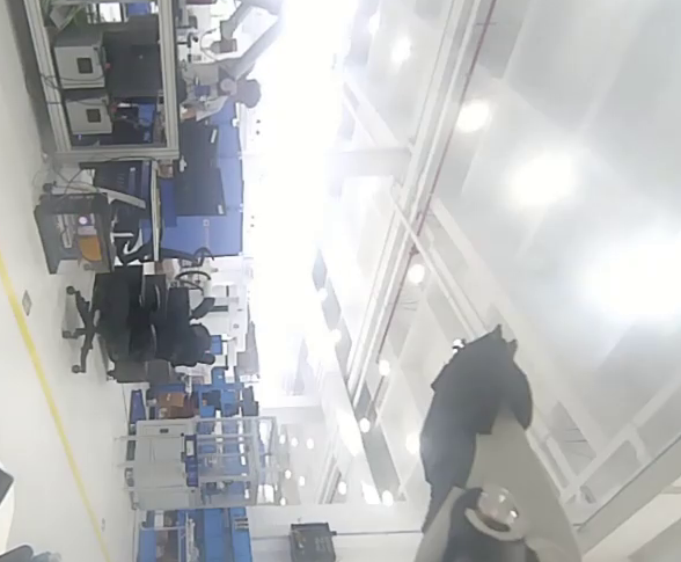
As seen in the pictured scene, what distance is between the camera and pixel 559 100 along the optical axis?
582.0 centimetres

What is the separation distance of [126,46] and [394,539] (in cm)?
711.4

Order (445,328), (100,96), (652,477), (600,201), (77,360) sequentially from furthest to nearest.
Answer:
(445,328) → (600,201) → (652,477) → (77,360) → (100,96)

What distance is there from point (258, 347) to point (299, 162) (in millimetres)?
2593

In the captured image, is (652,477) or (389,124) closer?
(652,477)

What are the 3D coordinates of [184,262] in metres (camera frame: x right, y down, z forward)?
(-1.498, -0.170, 4.722)

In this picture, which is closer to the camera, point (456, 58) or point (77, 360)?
point (77, 360)

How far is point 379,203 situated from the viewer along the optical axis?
788.4cm

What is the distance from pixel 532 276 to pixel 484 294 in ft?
2.38

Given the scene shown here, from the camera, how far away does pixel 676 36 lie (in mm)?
4874

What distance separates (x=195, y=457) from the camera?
6.04m

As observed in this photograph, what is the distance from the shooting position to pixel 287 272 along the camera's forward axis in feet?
24.06

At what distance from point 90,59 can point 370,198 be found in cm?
523.7

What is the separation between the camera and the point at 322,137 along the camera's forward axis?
23.314 feet

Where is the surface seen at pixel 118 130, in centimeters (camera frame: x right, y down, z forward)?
(-148.8, -100.3, 327.8)

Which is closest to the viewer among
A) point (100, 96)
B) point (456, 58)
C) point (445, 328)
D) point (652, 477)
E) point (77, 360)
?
point (100, 96)

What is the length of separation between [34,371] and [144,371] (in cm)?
171.0

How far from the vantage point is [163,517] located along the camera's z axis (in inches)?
244.63

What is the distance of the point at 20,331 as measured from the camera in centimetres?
249.3

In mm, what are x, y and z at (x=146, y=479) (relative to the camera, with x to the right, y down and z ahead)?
(-2280, 2356, 5540)

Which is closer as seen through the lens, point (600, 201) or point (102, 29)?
point (102, 29)

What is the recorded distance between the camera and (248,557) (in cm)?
636.1

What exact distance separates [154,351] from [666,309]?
4226 millimetres
